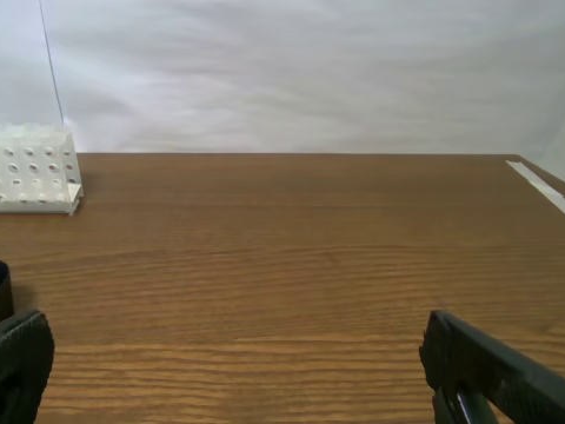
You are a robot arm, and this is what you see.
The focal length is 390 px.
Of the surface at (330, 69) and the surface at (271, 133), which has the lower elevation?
The surface at (271, 133).
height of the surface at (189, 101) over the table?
84 mm.
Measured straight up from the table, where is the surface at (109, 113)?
63 mm.
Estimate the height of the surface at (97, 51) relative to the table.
152 mm.
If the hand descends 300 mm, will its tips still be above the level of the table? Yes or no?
No.
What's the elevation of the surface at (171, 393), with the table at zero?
0 mm.
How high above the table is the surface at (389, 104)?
86 mm.
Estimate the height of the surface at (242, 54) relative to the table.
154 mm.
